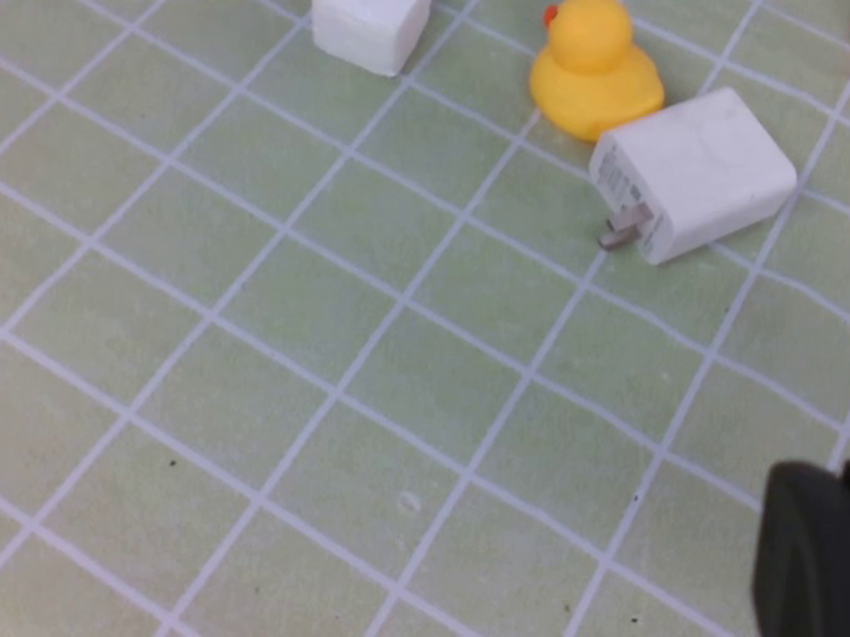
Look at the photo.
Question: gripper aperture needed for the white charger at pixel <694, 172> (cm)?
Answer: 6.1 centimeters.

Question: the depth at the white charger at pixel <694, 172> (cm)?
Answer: 34.3 centimeters.

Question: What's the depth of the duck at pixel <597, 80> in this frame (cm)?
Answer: 36.5 centimeters.

